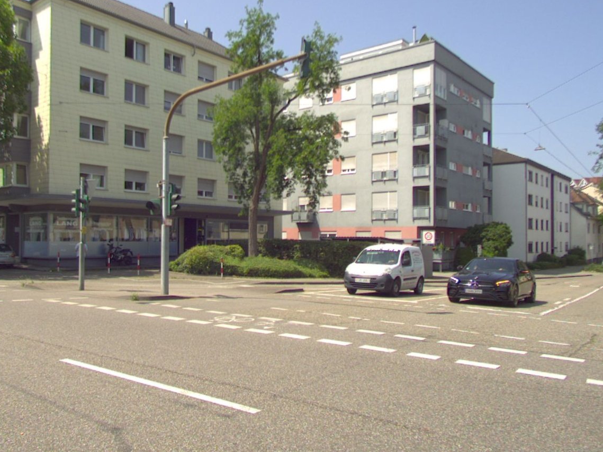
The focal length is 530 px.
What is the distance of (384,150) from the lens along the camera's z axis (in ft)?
172

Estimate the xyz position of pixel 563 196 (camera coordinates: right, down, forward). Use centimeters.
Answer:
(3710, -410, 8313)

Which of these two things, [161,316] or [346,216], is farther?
[346,216]

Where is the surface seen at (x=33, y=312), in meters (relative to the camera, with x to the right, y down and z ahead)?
(-6.30, 1.98, 11.65)

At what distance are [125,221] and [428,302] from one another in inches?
801

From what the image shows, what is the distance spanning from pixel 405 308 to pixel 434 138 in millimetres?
36181

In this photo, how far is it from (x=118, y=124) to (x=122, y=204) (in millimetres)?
4947

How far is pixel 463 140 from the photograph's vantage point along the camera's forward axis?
56.5m

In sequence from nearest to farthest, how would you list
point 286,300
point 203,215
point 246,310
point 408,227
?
point 246,310 → point 286,300 → point 203,215 → point 408,227

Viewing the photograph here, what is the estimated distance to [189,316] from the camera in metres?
11.7

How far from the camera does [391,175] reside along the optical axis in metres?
51.9

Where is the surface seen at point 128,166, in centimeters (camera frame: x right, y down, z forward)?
(-1111, -376, 3282)

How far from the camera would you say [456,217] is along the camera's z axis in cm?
5407

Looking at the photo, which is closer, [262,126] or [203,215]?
[262,126]

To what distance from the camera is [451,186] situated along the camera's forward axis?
2097 inches

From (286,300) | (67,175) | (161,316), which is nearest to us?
(161,316)

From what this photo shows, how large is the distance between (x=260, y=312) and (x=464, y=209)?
46.5 m

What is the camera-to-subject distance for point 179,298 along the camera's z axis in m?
17.2

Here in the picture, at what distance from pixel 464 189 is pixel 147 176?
34.2 m

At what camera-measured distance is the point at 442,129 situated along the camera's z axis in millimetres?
52144

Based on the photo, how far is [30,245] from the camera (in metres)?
29.3

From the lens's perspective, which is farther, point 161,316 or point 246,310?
point 246,310

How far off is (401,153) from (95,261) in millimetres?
31355
